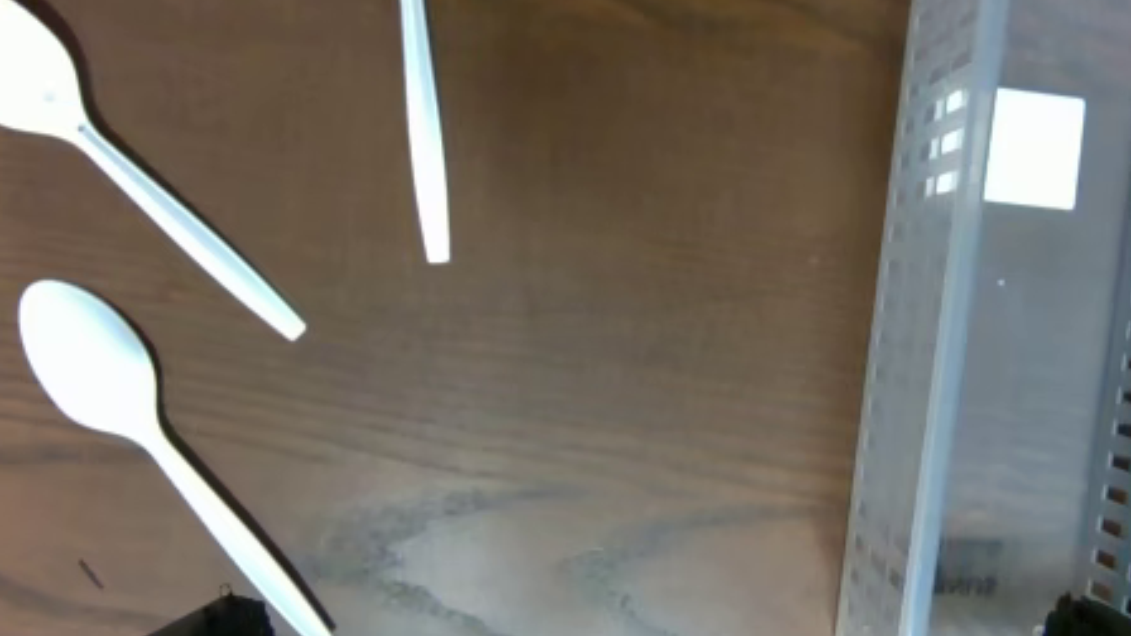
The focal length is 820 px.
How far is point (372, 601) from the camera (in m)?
0.316
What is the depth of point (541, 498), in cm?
32.1
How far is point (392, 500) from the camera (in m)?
0.314
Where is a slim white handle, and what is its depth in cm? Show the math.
Location: (175, 218)
Edge pixels: (79, 133), (300, 333)
Span in the image = √((300 − 79)² + (333 − 133)²) = 298 px
Physical span ≈ 10.3 cm
Distance = focal length × physical span / span in the image = 820 × 10.3 / 298 = 28.3 cm
